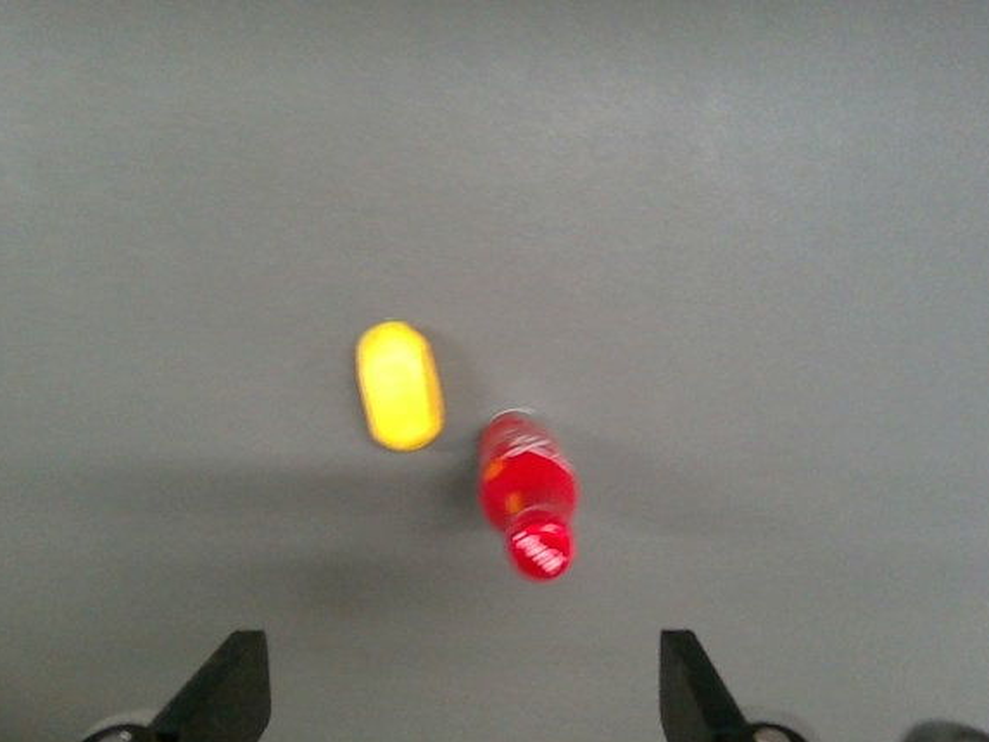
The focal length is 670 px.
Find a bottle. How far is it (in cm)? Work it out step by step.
Position in the image: (527, 478)
Opposite edges: (478, 495), (575, 495)
Apparent size = 575 - 478 = 97 px
Physical size ≈ 4.9 cm
Depth = focal length × physical size / apparent size = 670 × 4.9 / 97 = 33.8 cm
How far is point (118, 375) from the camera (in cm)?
43.3
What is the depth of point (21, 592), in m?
0.459
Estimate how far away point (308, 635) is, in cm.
47.7
